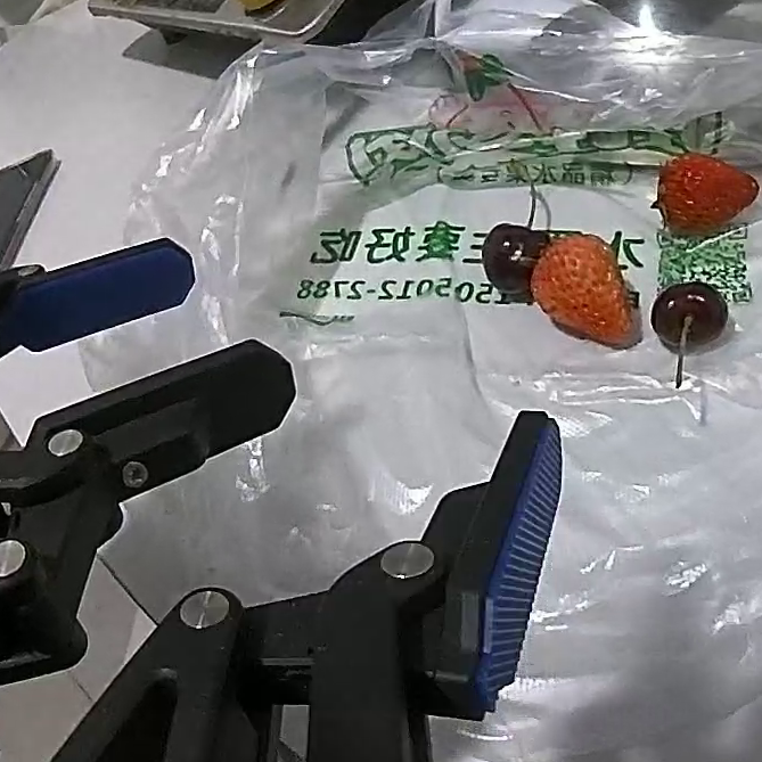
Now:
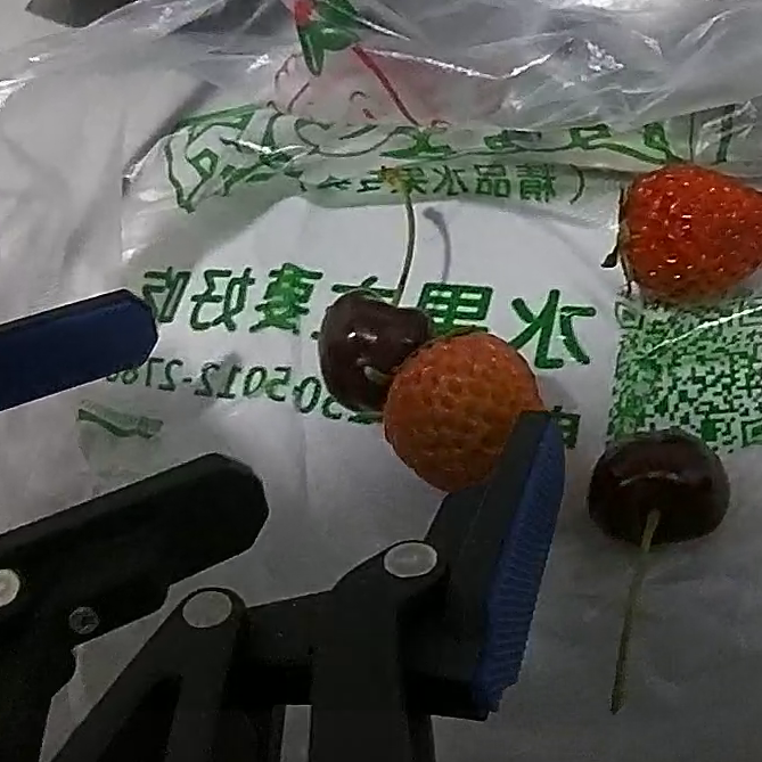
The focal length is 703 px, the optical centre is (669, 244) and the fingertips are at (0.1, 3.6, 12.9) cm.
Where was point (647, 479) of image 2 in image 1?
[685, 299]
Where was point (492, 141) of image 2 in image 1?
[580, 143]
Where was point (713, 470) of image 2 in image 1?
[721, 302]
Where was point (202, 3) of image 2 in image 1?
[389, 55]
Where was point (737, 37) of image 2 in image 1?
[721, 78]
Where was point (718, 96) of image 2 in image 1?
[711, 108]
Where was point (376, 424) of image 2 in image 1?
[521, 297]
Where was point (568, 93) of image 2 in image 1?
[629, 111]
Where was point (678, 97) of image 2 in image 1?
[689, 110]
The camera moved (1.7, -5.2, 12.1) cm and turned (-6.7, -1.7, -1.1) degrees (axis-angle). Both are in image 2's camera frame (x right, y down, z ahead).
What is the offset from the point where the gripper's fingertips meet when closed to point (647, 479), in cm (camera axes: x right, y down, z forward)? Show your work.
Match in image 1: (685, 299)
Lens distortion: small
With the camera's turn undone = (685, 299) rotated by (6.7, 1.7, 1.1) degrees = (706, 217)
Disparity in y = 217 - 479 = -262 px
Pixels from centre = 217 - 244 = -27 px
Depth = (focal length * move down - pixels from centre * move ahead) / disparity = (703 * (-5.2) - (-27) * 12.1) / (-262) = (-3655.6 - (-326.7)) / (-262) = -3328.9 / (-262) = 12.7 cm
Right of the camera ≈ -0.4 cm
Down from the camera ≈ 4.4 cm
From the fingertips = (right, down, depth) - fingertips = (-0.4, 4.4, 12.7) - (0.1, 3.6, 12.9) = (-0.5, 0.8, -0.2) cm
Between the fingers? yes
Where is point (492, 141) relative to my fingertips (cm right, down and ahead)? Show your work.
Match in image 1: (580, 143)
Lens distortion: small
With the camera's turn undone = (580, 143) rotated by (6.7, 1.7, 1.1) degrees = (602, 56)
Disparity in x = 602 - 492 = 110 px
Pixels from centre = 602 - 669 = -67 px
Depth = (focal length * move right - pixels from centre * move ahead) / disparity = (703 * 1.7 - (-67) * 12.1) / 110 = (1195.1 - (-810.7)) / 110 = 2005.8 / 110 = 18.2 cm
Right of the camera = (x - centre x) * depth / focal length = (492 - 669) * 18.2 / 703 = -4.6 cm
Down from the camera = (y - centre y) * depth / focal length = (141 - 244) * 18.2 / 703 = -2.7 cm
From the fingertips = (right, down, depth) - fingertips = (-4.6, -2.7, 18.2) - (0.1, 3.6, 12.9) = (-4.7, -6.3, 5.3) cm
Between the fingers? no
